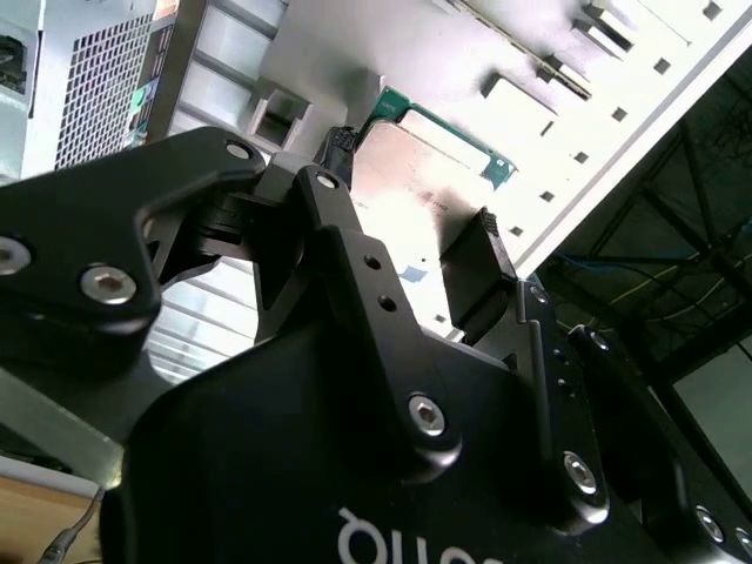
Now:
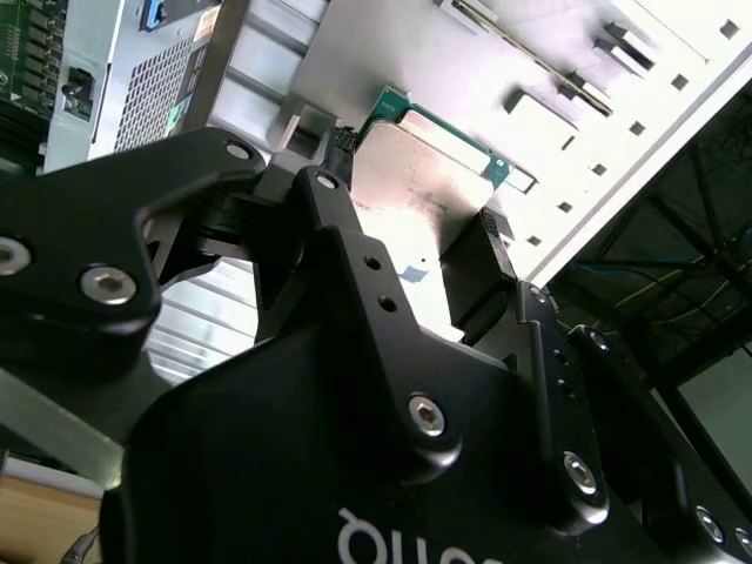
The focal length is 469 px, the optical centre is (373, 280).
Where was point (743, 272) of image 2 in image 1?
[739, 268]
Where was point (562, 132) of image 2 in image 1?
[540, 117]
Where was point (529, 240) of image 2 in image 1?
[511, 230]
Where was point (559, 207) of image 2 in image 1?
[541, 196]
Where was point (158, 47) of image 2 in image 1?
[105, 20]
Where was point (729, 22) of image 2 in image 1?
[711, 4]
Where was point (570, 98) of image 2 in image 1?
[547, 81]
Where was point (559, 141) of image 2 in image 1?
[538, 127]
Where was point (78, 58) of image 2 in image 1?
[6, 25]
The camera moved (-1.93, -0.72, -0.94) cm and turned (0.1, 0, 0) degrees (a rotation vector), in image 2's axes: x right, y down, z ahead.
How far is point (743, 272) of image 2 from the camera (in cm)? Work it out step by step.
Match in image 1: (739, 268)
Lens distortion: small
Without the rotation = (739, 268) rotated by (-0.1, 0, 0) degrees = (739, 269)
Shift in x = 739 − 743 = -4 px, too small to triangulate
Depth by eye ≈ 143.2 cm
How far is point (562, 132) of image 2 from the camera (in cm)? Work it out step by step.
Match in image 1: (540, 117)
Lens distortion: small
Without the rotation = (540, 117) rotated by (-0.1, 0, 0) degrees = (540, 118)
Shift in x = 540 − 562 = -22 px
Pixels from centre = 540 − 373 = 167 px
Depth = (focal length × move right − pixels from centre × move ahead) ÷ shift = (469 × (-1.93) − 167 × (-0.94)) ÷ (-22) = (-905.17 − (-156.98)) ÷ (-22) = -748.19 ÷ (-22) = 34.0 cm
